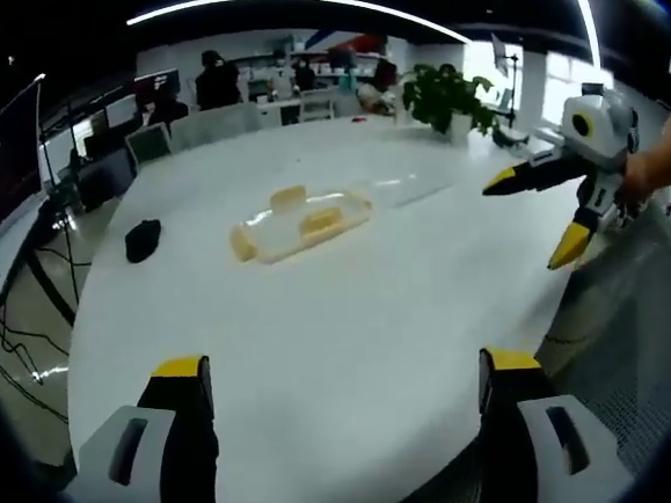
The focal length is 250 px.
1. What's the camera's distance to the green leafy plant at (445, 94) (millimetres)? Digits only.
616
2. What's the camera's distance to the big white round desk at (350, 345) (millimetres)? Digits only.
195
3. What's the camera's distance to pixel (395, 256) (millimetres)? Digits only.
280
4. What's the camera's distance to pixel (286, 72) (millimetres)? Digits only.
3584
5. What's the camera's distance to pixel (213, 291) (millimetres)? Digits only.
245
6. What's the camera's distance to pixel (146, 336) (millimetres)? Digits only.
192
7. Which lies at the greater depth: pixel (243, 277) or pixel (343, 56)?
pixel (343, 56)
